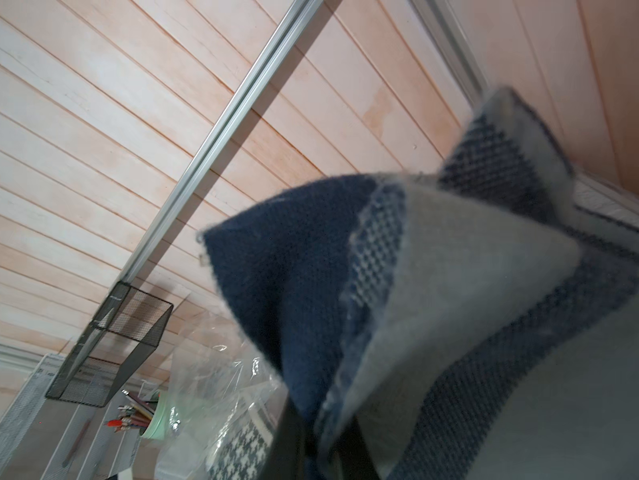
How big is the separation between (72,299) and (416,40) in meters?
0.928

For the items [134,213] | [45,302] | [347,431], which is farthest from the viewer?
[45,302]

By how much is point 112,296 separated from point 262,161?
449 millimetres

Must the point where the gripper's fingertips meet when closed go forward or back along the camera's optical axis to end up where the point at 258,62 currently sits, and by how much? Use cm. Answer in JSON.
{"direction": "forward", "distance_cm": 30.3}

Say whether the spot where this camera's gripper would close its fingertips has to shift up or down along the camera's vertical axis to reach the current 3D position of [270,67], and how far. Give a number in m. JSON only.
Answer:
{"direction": "up", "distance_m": 0.290}

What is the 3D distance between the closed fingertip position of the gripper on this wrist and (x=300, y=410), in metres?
0.024

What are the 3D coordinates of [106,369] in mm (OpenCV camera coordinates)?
(-605, 344, 764)

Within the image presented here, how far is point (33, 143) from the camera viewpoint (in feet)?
1.536

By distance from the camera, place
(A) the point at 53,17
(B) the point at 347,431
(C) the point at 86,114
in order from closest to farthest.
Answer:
(B) the point at 347,431
(A) the point at 53,17
(C) the point at 86,114

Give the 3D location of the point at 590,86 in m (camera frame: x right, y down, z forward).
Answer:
(0.258, -0.136, 0.253)

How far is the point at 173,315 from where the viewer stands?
77.2cm

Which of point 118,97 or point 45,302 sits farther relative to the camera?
point 45,302

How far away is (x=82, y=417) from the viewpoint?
0.728 meters

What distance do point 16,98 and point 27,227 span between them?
258mm

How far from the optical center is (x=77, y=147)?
18.81 inches

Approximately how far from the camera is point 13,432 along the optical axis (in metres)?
0.638

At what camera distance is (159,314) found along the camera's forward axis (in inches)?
28.49

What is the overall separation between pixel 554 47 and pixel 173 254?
0.725 metres

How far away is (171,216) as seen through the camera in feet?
1.814

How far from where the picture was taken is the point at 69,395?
68.6 centimetres

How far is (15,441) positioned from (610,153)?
1216 millimetres

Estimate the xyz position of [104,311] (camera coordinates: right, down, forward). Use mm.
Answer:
(-484, 149, 603)

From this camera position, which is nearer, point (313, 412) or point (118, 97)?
point (313, 412)

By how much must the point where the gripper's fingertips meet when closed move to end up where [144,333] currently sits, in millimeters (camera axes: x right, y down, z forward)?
(-475, 185, 632)

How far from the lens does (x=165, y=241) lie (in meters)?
0.622

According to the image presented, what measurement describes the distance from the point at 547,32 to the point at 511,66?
93mm
